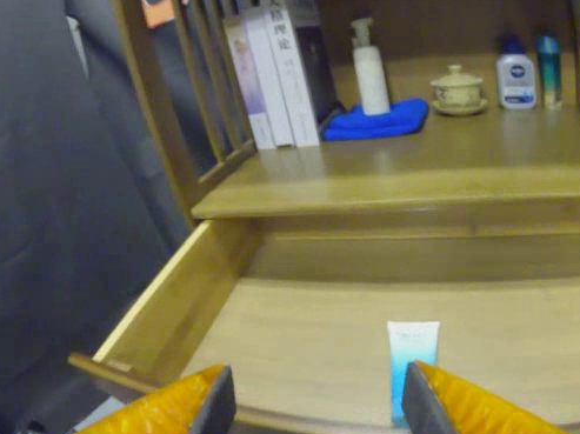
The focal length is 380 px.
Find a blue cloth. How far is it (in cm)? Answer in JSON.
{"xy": [354, 125], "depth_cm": 53.6}
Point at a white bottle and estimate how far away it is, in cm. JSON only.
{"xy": [365, 54], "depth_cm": 55.0}
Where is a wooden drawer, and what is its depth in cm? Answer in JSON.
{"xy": [579, 299], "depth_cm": 31.7}
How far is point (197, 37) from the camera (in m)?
0.439
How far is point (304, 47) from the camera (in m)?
0.484
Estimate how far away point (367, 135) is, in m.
0.522
